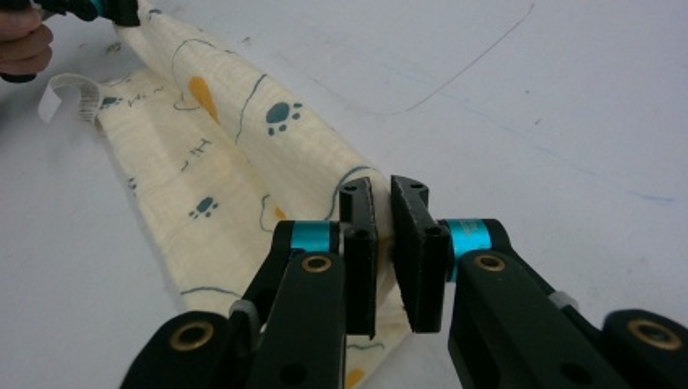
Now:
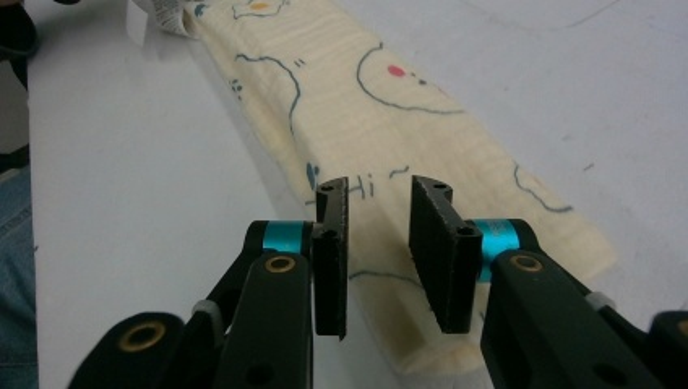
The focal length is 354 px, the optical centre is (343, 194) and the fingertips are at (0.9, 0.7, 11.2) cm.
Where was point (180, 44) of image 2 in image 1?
[91, 134]
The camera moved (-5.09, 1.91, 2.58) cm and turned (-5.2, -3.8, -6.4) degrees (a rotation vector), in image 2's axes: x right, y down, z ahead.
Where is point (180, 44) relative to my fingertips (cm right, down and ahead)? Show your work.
In image 1: (91, 134)
Lens distortion: small
Corrected for the turn = (91, 134) rotated by (5.2, 3.8, 6.4) degrees = (129, 78)
Parallax in x = 129 − 180 = -51 px
Pixels from centre = 129 − 343 = -214 px
Depth = (focal length × move right − pixels from centre × move ahead) ÷ parallax = (354 × (-5.09) − (-214) × 2.58) ÷ (-51) = (-1801.86 − (-552.12)) ÷ (-51) = -1249.74 ÷ (-51) = 24.5 cm
Right of the camera ≈ -11.4 cm
Down from the camera ≈ -10.5 cm
From the fingertips = (right, down, depth) − fingertips = (-11.4, -10.5, 24.5) − (0.9, 0.7, 11.2) = (-12.3, -11.2, 13.3) cm
Between the fingers? no
